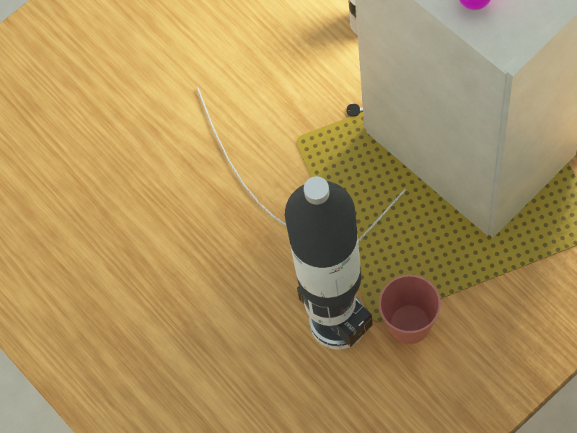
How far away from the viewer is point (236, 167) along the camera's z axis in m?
2.46

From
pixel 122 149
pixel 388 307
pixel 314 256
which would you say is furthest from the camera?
pixel 122 149

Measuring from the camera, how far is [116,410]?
2.32 metres

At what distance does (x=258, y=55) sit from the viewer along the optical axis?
253.1cm

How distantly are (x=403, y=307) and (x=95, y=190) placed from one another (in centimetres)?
51.9

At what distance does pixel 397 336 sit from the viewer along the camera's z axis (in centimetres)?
229.1

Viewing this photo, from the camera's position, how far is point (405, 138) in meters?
2.34

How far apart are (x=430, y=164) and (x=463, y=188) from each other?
66mm

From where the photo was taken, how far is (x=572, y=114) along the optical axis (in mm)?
2233

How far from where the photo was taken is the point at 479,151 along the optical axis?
214.7 centimetres

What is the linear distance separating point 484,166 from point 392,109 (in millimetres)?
187

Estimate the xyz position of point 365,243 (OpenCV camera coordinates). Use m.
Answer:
(0.117, 0.041, 2.391)

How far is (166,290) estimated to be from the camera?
7.840 feet

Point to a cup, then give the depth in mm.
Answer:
(410, 307), 2343 mm

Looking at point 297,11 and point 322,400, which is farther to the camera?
point 297,11

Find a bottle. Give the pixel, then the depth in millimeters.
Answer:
(324,242), 1934 millimeters

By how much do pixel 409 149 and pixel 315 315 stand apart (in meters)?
0.31

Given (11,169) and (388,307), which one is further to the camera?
(11,169)

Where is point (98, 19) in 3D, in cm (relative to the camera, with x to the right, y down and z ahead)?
(-31.2, -32.3, 257.8)
